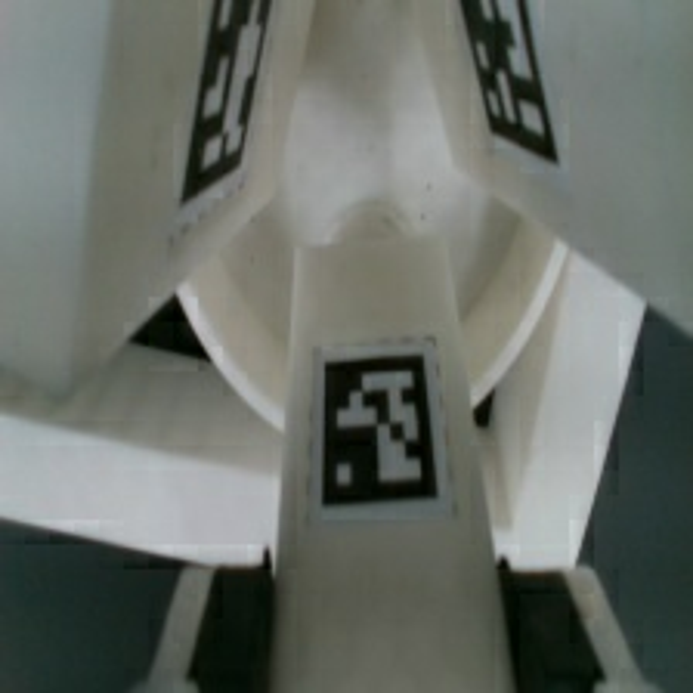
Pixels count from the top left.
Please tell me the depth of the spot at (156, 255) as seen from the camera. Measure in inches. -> 2.5 inches
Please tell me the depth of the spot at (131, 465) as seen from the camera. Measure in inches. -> 5.2 inches
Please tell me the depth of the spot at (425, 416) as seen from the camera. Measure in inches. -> 3.1 inches
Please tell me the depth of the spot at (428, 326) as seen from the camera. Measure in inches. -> 3.8 inches
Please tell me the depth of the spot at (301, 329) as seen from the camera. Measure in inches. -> 4.0 inches
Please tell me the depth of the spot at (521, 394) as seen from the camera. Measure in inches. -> 5.4 inches
